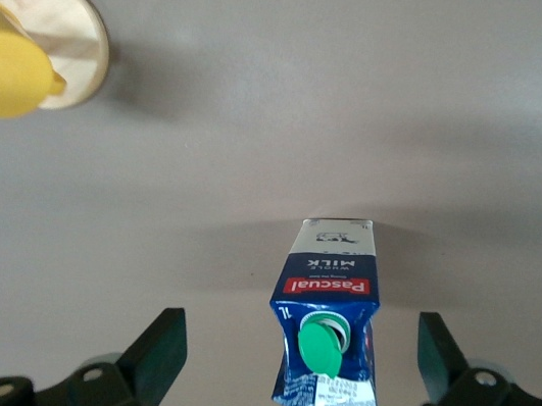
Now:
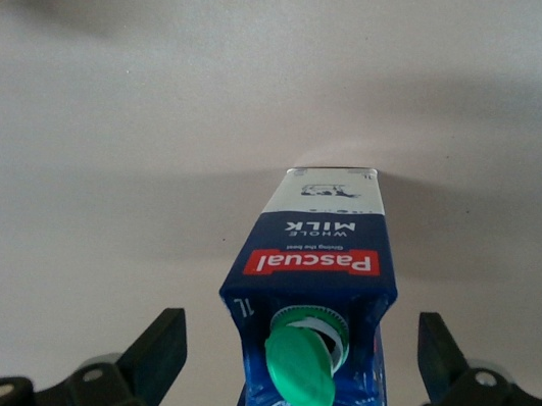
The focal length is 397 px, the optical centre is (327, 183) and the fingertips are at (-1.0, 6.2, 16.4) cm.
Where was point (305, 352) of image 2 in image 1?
[324, 339]
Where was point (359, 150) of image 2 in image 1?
[359, 205]
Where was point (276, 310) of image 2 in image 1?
[304, 315]
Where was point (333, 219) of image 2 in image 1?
[339, 258]
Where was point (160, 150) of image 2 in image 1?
[206, 204]
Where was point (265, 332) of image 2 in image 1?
[298, 328]
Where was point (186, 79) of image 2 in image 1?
[229, 150]
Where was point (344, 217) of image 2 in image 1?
[347, 257]
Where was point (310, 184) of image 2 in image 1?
[322, 232]
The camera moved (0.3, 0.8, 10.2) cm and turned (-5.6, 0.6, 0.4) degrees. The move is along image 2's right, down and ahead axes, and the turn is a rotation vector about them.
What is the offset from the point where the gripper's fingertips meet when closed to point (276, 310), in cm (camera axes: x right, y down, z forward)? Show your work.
In image 1: (304, 315)
Lens distortion: small
Without the rotation = (304, 315) rotated by (5.6, -0.6, -0.4) degrees = (301, 273)
Shift in y = 273 - 310 = -37 px
Pixels from centre = 273 - 183 = 90 px
Depth = (focal length × move down - pixels from centre × move ahead) / shift = (397 × 0.8 - 90 × 10.2) / (-37) = (317.6 - 918) / (-37) = -600.4 / (-37) = 16.2 cm
Right of the camera = (x - centre x) × depth / focal length = (276 - 327) × 16.2 / 397 = -2.1 cm
Down from the camera = (y - centre y) × depth / focal length = (310 - 183) × 16.2 / 397 = 5.2 cm
From the fingertips = (right, down, depth) - fingertips = (-2.1, 5.2, 16.2) - (-1.0, 6.2, 16.4) = (-1.1, -1.0, -0.2) cm
Between the fingers? maybe
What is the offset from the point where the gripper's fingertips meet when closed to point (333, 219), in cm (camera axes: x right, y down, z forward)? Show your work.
In image 1: (339, 258)
Lens distortion: small
Without the rotation = (339, 258) rotated by (5.6, -0.6, -0.4) degrees = (335, 218)
Shift in x = 335 - 333 = 2 px, too small to triangulate
Depth ≈ 21.5 cm
Right of the camera = (x - centre x) × depth / focal length = (333 - 327) × 21.5 / 397 = 0.3 cm
Down from the camera = (y - centre y) × depth / focal length = (219 - 183) × 21.5 / 397 = 1.9 cm
From the fingertips = (right, down, depth) - fingertips = (0.3, 1.9, 21.5) - (-1.0, 6.2, 16.4) = (1.3, -4.3, 5.1) cm
Between the fingers? no
